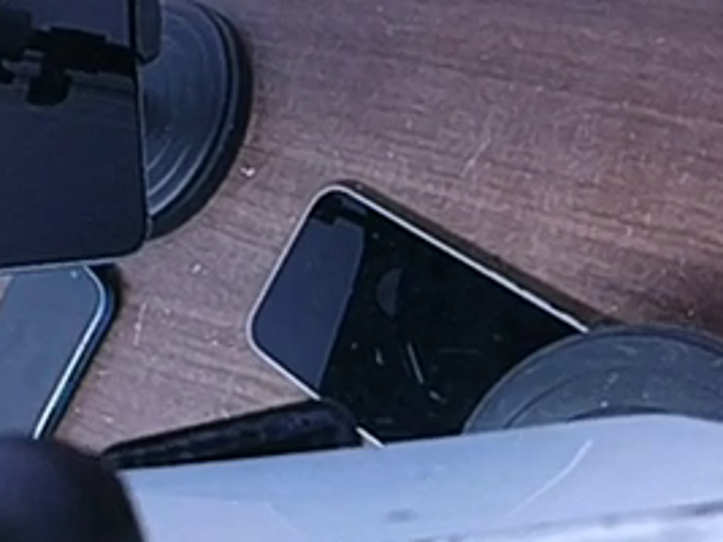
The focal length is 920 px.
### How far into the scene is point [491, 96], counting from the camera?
32.9 cm

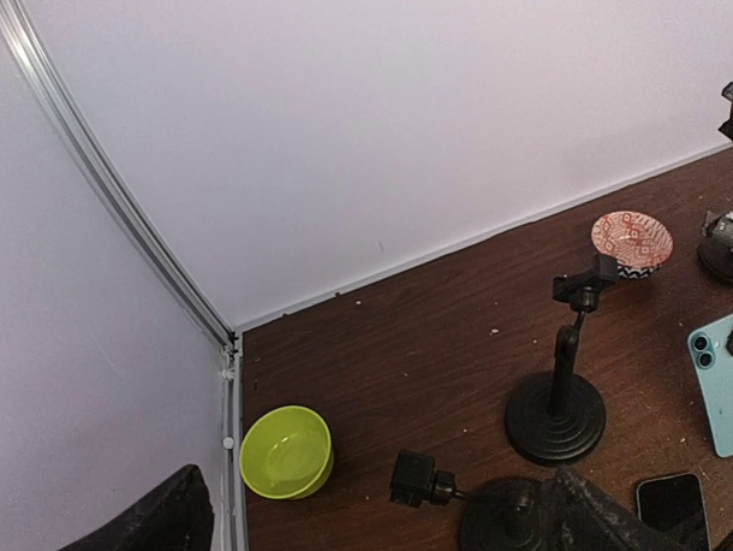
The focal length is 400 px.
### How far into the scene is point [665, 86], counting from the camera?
54.0 cm

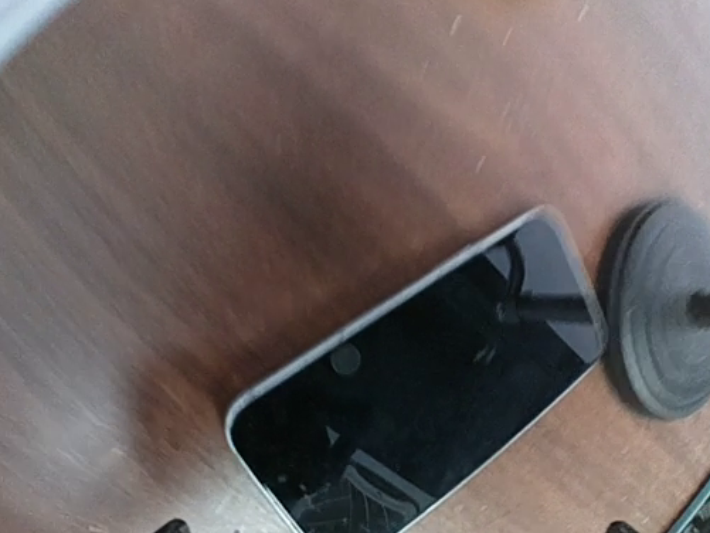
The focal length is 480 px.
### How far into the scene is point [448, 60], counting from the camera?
17.7 cm

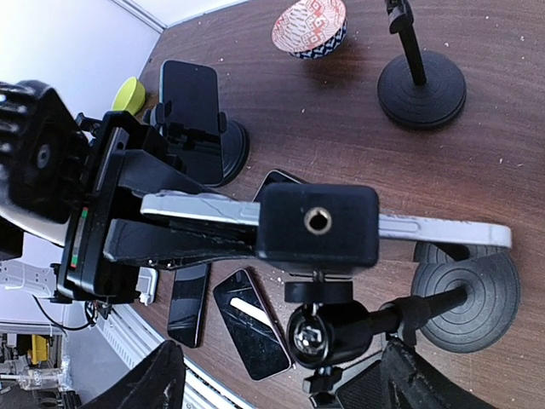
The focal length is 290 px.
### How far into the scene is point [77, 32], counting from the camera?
57.6 cm

